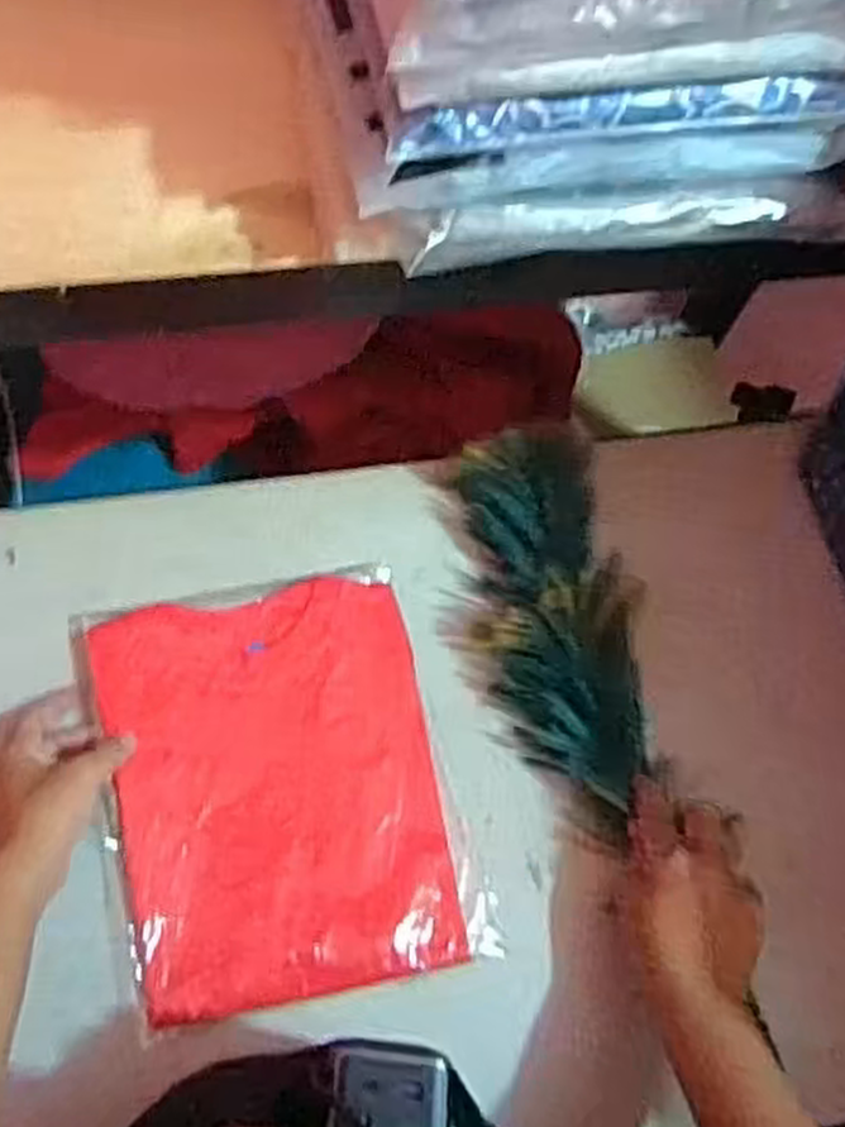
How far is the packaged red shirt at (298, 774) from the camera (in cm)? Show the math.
Edges: (238, 594), (319, 1002)
True span ~ 26.2 cm
Span in pixels = sqrt((319 - 238)**2 + (1002 - 594)**2) = 416 px
Focal length ~ 1000 px
Distance from the camera = focal length * true span / span in pixels = 1000 * 26.2 / 416 = 63.0 cm
